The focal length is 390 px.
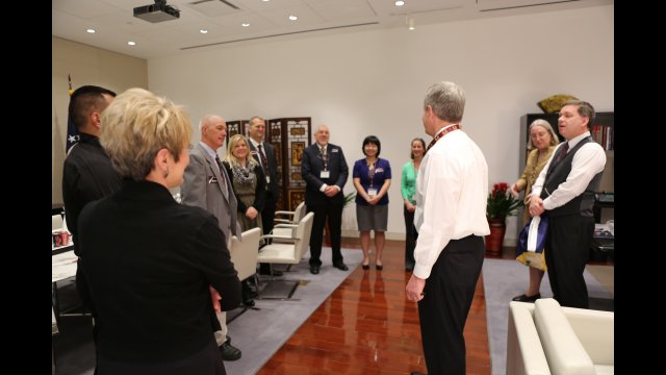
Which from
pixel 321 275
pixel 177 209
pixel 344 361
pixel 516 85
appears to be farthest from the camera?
pixel 516 85

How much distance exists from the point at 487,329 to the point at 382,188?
2.05 meters

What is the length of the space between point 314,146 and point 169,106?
384 cm

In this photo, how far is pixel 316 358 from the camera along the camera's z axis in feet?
9.25

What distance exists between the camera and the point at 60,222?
4258mm

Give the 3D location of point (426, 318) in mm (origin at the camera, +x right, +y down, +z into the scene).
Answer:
(471, 661, 1998)

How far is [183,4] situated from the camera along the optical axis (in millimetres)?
5109

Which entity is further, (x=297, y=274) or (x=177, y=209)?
(x=297, y=274)

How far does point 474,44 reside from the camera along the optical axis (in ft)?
19.5

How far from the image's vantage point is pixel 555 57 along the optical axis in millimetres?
5637

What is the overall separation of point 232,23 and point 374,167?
319 cm

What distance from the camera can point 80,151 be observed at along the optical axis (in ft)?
5.58

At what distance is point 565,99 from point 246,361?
5.13 metres

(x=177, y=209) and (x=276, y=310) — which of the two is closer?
(x=177, y=209)

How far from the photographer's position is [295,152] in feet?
22.4

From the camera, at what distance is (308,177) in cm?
471

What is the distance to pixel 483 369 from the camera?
8.74ft

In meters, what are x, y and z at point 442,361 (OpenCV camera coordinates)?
(0.54, 0.87, 1.96)

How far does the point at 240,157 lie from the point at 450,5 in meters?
3.50

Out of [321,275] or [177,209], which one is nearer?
[177,209]

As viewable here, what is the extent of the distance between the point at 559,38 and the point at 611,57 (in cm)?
74

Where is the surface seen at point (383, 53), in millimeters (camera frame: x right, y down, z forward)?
(820, -2172, 6414)

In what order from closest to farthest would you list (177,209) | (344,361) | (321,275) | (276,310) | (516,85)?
1. (177,209)
2. (344,361)
3. (276,310)
4. (321,275)
5. (516,85)
